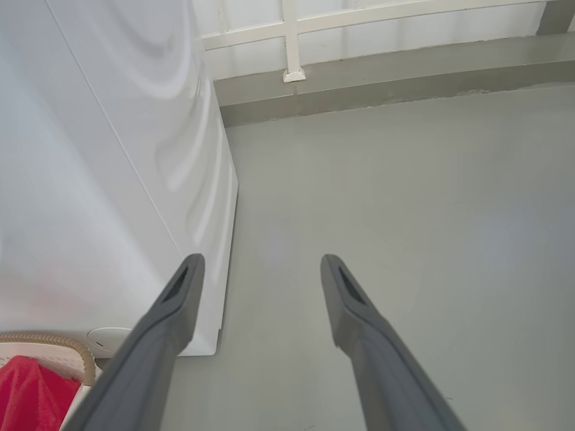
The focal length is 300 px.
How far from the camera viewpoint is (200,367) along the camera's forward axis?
17.35 inches

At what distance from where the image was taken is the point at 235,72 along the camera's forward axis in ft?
3.861

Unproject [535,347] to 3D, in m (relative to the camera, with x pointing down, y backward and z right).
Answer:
(0.187, -0.426, 0.351)

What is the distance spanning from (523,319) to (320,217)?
386mm

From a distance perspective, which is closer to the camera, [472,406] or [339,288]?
[339,288]

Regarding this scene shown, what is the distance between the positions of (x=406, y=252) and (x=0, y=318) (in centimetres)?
65.2

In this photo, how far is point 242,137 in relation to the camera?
1.005 meters

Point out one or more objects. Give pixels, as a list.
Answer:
- grey skirting band (408, 68)

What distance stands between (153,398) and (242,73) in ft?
4.203

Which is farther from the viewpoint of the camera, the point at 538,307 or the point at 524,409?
the point at 538,307

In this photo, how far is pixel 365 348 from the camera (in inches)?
2.84

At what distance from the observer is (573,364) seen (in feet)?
1.323

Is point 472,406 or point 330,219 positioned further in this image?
point 330,219

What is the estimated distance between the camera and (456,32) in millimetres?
1161

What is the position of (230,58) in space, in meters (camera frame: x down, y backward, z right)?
(-0.594, -1.144, -0.219)

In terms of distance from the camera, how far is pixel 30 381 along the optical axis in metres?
0.335

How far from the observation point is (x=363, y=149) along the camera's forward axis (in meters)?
0.861

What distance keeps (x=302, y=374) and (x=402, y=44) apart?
1227mm
